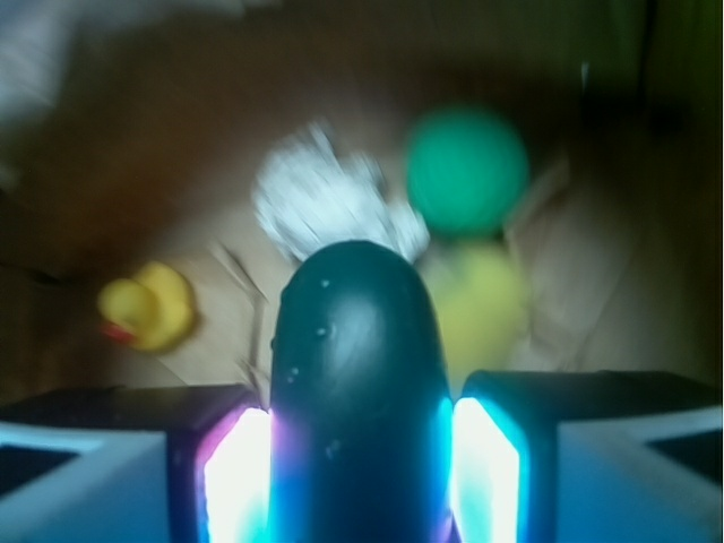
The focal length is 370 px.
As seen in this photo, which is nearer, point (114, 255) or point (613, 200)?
point (613, 200)

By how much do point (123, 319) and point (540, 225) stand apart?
0.532 ft

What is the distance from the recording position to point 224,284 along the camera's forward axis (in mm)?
164

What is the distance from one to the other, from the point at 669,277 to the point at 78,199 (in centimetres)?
22.3

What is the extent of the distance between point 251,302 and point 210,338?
0.077 feet

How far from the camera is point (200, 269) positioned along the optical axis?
0.549 feet

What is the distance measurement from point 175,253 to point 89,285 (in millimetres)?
47

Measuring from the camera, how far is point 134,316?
0.458 feet

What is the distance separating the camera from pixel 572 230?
0.137 metres

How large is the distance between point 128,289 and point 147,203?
0.145 feet

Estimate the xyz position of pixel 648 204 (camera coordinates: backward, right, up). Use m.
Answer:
(-0.131, 0.114, 0.027)

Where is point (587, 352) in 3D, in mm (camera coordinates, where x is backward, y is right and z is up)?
(-130, 88, -27)

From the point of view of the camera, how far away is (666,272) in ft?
0.412

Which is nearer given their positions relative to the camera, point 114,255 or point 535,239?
point 535,239

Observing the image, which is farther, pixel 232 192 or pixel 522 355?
pixel 232 192

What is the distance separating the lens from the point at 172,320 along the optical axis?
0.150 meters

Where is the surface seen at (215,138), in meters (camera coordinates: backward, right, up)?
(-0.151, -0.053, 0.057)

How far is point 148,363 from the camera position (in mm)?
161

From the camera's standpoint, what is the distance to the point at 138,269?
0.173m

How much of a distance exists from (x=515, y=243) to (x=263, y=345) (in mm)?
108

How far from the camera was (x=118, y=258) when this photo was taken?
17.4cm
